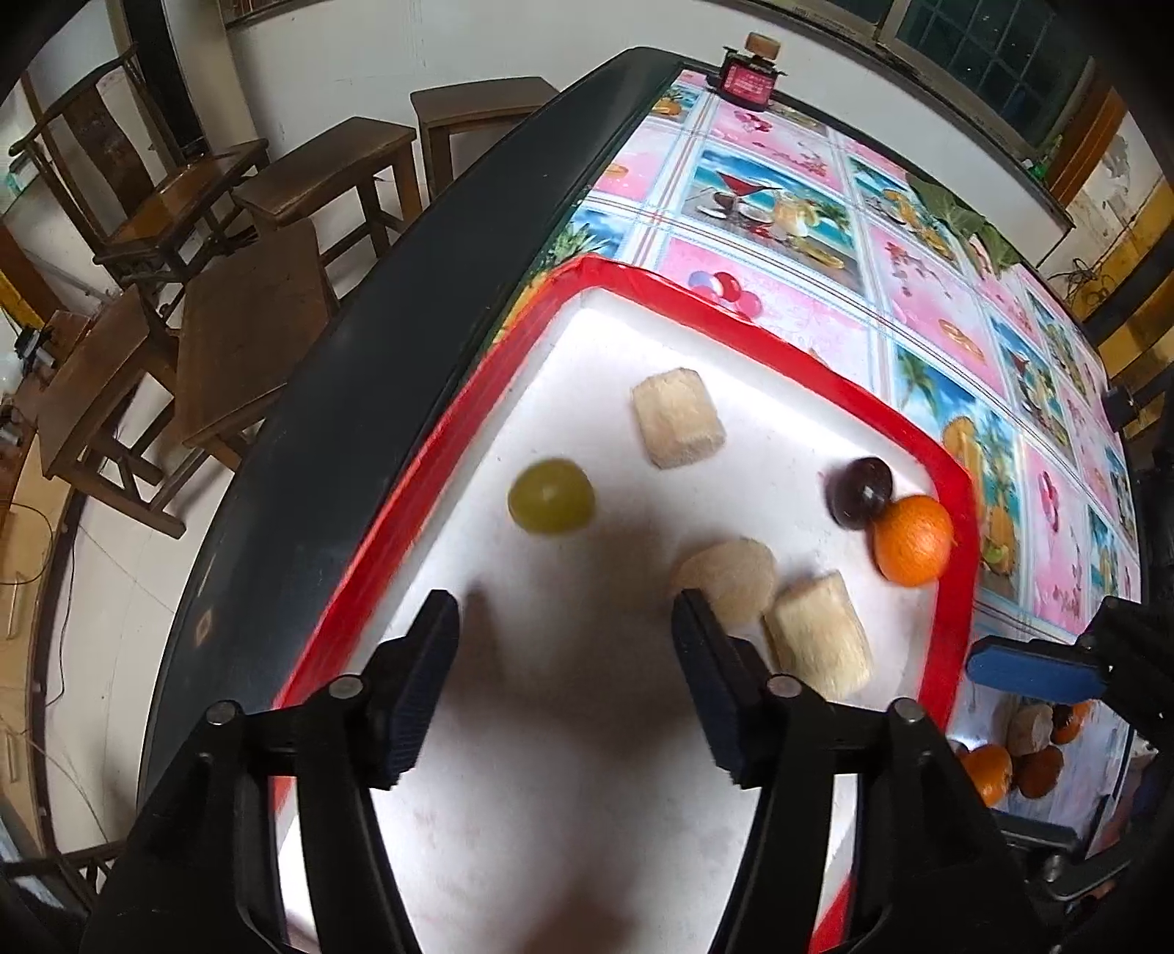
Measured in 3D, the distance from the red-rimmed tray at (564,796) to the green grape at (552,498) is 95 mm.
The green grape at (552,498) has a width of 27 mm.
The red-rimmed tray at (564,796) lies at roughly 116 mm from the camera.
